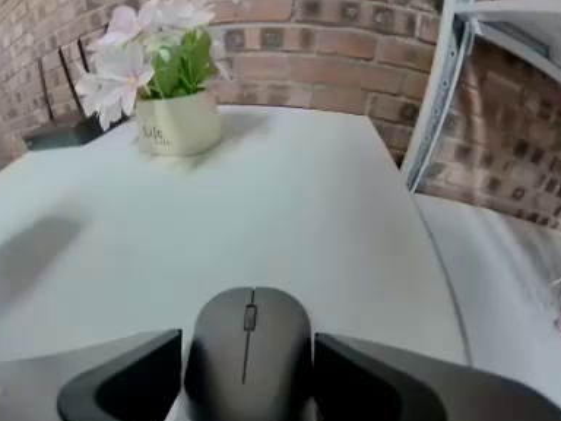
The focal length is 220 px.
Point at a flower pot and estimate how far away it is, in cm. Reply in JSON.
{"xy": [180, 127], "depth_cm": 26.4}
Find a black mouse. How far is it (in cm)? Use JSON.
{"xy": [249, 372], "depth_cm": 8.2}
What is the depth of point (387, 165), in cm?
25.9
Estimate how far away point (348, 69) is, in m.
0.376
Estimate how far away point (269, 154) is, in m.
0.284
